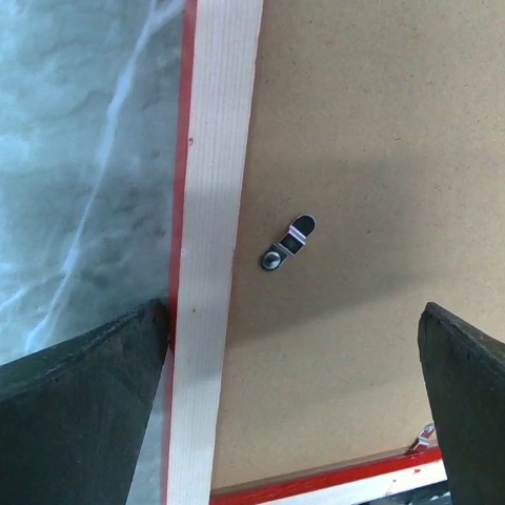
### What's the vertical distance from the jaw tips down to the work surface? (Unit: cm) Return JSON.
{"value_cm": 1.7}

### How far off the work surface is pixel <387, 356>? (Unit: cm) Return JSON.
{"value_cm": 0.0}

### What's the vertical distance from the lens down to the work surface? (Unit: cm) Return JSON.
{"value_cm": 13.7}

